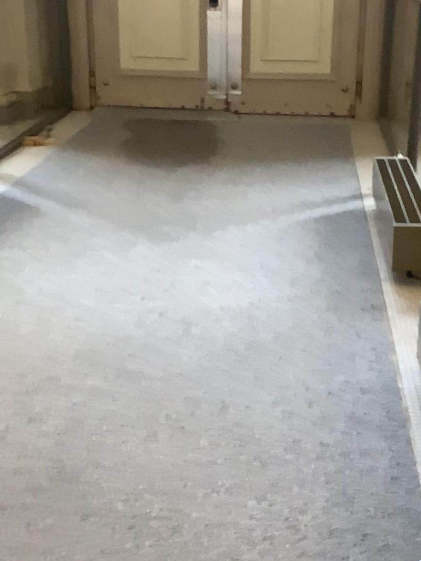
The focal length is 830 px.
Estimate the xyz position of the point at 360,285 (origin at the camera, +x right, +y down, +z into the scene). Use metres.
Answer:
(0.65, 0.02, 3.61)

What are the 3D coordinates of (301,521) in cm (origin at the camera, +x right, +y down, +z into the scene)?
(24, 62, 221)

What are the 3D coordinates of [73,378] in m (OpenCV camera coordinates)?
(-0.46, 0.33, 2.89)

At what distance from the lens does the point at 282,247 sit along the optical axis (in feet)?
13.2

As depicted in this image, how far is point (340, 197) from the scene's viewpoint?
15.5 feet

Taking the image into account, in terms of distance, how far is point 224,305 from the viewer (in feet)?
11.2

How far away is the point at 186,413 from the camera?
2.68 m

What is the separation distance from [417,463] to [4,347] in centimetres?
153

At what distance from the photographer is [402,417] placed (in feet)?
8.69

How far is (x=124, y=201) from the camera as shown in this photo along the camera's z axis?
465 centimetres

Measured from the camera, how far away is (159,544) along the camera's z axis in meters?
2.13

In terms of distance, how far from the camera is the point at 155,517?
7.31 feet

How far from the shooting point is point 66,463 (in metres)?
2.44

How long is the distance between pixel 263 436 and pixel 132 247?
1679 millimetres
